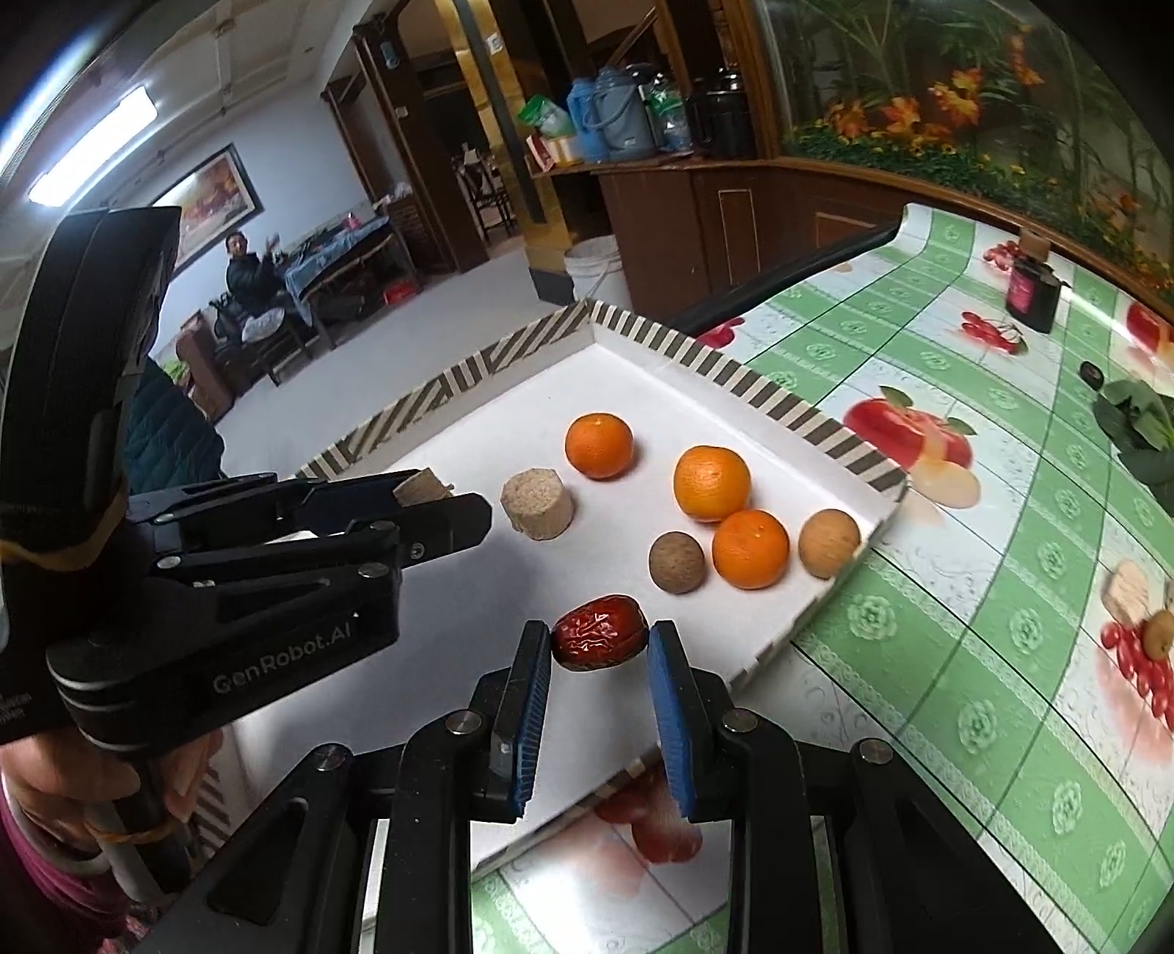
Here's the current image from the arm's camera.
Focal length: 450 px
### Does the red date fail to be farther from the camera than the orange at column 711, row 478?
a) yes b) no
a

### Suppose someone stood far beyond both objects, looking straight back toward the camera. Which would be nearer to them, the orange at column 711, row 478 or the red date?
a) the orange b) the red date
a

